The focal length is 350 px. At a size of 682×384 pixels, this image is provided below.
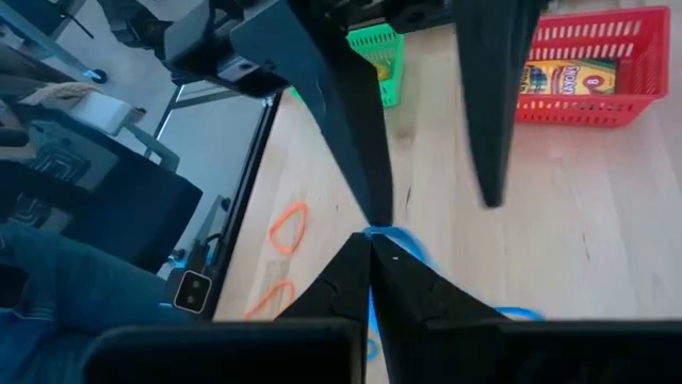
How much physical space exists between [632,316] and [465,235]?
0.142m

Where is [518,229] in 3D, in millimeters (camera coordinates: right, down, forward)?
(174, 39, 334)

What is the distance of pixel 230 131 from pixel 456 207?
71.42 inches

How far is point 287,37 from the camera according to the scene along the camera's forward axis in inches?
4.39

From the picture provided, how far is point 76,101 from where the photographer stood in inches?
39.63

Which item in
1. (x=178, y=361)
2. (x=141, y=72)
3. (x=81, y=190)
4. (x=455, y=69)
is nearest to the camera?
(x=178, y=361)

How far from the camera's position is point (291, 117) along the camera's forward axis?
548mm

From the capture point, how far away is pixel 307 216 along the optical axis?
442 mm

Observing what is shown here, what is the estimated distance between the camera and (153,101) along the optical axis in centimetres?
255.3

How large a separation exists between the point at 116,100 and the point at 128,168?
36.2 cm

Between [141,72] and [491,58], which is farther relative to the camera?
[141,72]

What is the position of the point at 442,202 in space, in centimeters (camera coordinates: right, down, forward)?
(11.3, 1.4, 37.9)

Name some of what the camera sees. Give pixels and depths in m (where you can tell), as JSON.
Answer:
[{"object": "yellow box", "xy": [565, 75], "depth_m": 0.378}, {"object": "blue band", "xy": [402, 239]}]

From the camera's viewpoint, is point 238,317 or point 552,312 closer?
point 552,312

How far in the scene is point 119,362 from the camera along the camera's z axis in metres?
0.035

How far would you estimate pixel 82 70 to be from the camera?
2928 mm

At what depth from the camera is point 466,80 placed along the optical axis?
91 mm

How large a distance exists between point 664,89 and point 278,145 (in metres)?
0.437
